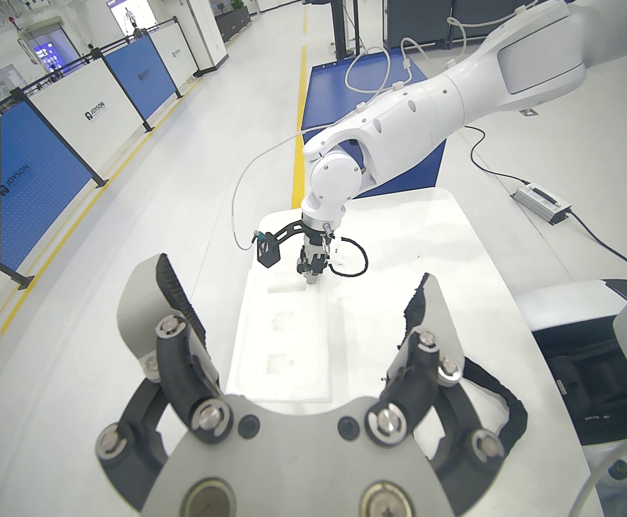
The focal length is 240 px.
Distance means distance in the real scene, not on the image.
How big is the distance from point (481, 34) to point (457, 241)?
4119mm

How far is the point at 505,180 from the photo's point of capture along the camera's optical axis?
4.723 feet

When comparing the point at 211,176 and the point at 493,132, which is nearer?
the point at 493,132

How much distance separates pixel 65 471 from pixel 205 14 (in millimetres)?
7086

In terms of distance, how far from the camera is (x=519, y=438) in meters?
0.331

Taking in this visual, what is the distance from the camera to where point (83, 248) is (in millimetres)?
2084

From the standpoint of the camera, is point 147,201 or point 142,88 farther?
point 142,88

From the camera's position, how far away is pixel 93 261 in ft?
6.298

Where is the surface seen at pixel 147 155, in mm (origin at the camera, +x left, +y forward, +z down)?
(2027, 3016, -1418)

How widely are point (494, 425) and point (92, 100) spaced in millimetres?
4419

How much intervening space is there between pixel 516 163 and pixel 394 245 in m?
1.655

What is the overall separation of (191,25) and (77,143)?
375.3cm

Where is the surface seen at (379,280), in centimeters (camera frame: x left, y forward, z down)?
(-19.1, 56.1, 4.2)

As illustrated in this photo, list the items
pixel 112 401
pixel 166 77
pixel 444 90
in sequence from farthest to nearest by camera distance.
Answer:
1. pixel 166 77
2. pixel 112 401
3. pixel 444 90

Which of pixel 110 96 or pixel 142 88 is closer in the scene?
pixel 110 96

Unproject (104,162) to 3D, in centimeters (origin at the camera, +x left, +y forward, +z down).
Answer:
(255.3, 290.9, -130.4)

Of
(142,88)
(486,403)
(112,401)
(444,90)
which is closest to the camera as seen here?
(444,90)

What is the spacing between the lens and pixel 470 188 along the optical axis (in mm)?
1467

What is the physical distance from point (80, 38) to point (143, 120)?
1.866m

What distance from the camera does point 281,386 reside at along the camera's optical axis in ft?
1.426

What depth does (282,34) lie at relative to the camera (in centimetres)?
509.7

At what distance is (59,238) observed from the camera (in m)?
2.301

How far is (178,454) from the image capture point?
54 mm
